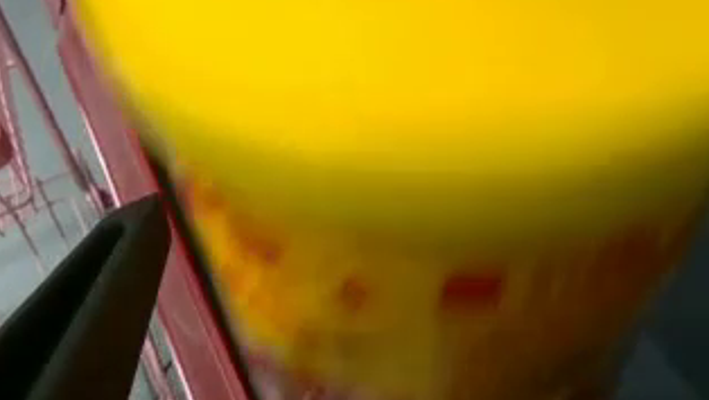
Q1. So how far away from us is the spot at pixel (707, 319) in this picture, in centimetres? Number only.
A1. 27.5

Q2. So how far away from us is the spot at pixel (64, 236) in this picture, in centimetres? Number only.
A2. 147.1

Q3. So how far away from us is the spot at pixel (692, 362) in this picture, in centimetres? Number only.
A3. 26.4

Q4. So how far away from us is the spot at pixel (181, 326) in this picture, in centimetres? Number only.
A4. 29.8

Q5. What's the length of the vector from the spot at pixel (64, 236) to the spot at pixel (181, 326), in centimetres? Number only.
A5. 127.2

